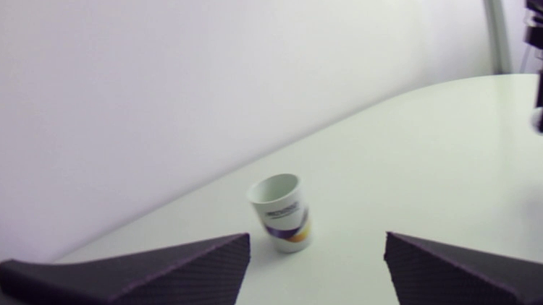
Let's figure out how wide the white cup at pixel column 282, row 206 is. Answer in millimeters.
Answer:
68 mm
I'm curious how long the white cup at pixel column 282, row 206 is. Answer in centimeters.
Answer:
12.2 cm
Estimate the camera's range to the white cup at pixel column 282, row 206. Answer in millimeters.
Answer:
445 mm
